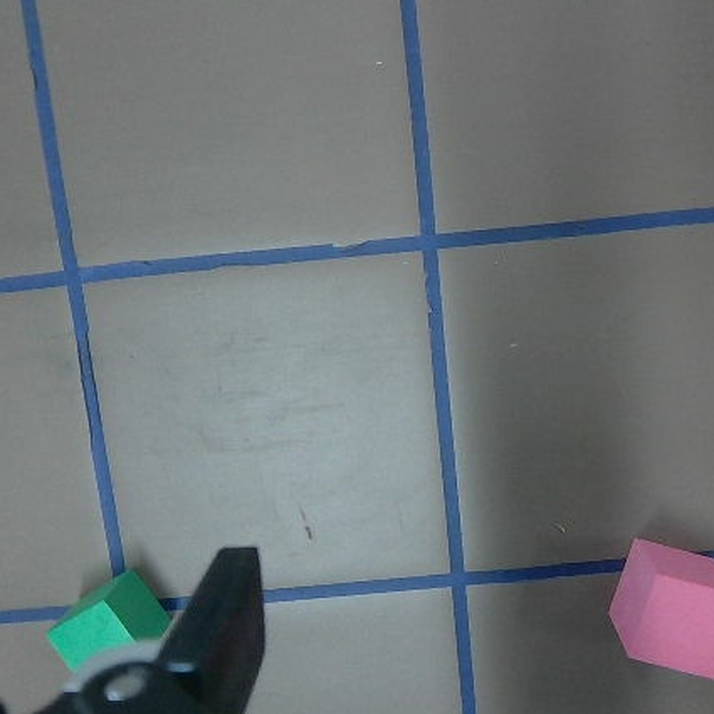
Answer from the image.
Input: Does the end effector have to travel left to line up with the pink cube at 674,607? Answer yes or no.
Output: no
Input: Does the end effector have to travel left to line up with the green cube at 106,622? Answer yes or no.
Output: yes
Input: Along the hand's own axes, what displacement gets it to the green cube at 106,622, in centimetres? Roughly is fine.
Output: 24 centimetres to the left, 20 centimetres down and 31 centimetres forward
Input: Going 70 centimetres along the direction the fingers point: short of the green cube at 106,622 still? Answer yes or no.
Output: no
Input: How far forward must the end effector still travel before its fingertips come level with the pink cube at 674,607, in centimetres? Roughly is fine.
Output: roughly 31 centimetres
